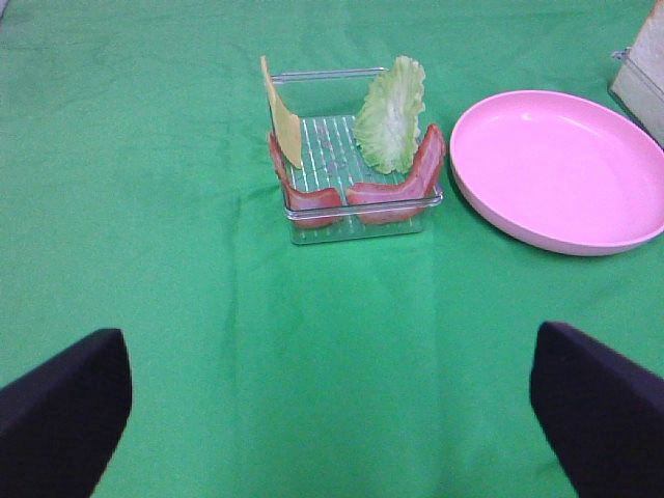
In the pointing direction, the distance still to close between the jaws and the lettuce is 392 mm.
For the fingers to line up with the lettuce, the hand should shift 60 mm right.
